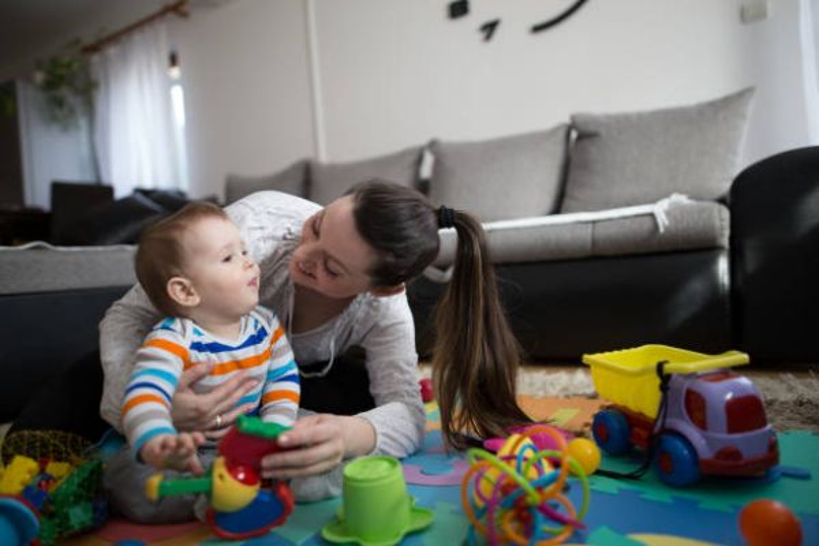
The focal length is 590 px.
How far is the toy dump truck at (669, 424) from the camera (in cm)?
86.8
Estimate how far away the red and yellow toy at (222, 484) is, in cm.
73.9
